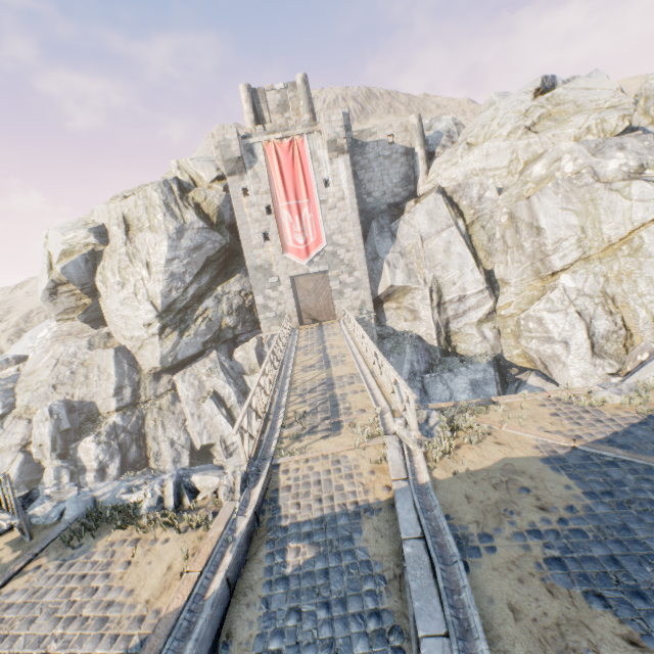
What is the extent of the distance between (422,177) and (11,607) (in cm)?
3007

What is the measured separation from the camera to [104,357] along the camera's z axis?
26.2 m

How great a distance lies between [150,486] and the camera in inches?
314

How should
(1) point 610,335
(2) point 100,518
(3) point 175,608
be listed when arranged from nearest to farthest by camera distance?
(3) point 175,608 → (2) point 100,518 → (1) point 610,335

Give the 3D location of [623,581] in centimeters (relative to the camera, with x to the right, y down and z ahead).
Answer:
(392, 337, 432)

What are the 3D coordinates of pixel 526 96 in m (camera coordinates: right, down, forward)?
(15.16, -17.49, 24.81)

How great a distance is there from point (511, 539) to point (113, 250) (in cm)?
3116

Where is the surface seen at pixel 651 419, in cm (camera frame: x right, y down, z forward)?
(734, 209, 739)

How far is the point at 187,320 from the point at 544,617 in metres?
25.9

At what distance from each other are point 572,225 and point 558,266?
2398 millimetres

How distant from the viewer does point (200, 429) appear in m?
24.1

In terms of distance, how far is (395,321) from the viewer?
26.1 m

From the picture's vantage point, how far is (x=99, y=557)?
21.0 ft

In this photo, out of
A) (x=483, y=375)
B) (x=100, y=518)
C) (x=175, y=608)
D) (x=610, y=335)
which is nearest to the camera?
(x=175, y=608)

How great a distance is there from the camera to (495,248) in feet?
76.1

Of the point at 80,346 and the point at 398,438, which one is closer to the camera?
the point at 398,438

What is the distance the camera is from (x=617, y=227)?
1691 centimetres

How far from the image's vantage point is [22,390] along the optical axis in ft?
83.9

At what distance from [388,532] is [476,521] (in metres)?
1.60

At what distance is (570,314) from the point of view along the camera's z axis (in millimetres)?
17922

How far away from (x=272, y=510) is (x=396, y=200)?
26.0 meters

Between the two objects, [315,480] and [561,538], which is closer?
[561,538]

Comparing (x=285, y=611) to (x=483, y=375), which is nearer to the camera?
(x=285, y=611)
